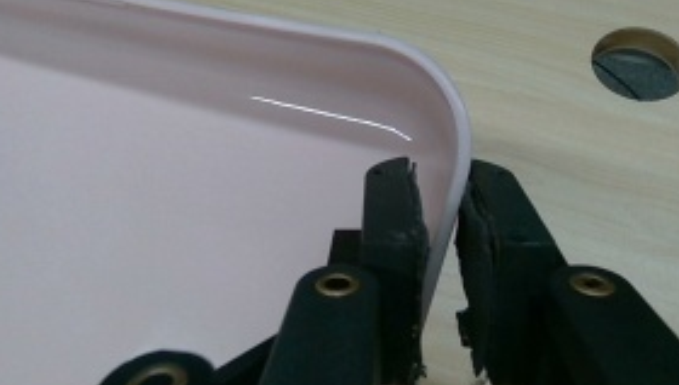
[INFO] viewer distance to pixel (x=406, y=20) (mm): 308
[INFO] viewer distance to pixel (x=442, y=330) (mm): 227
[INFO] viewer distance to pixel (x=474, y=32) (mm): 294
[INFO] viewer distance to pixel (x=554, y=214) (mm): 238
[INFO] viewer distance to pixel (x=636, y=146) (mm): 244
[INFO] viewer distance to pixel (x=505, y=107) (mm): 269
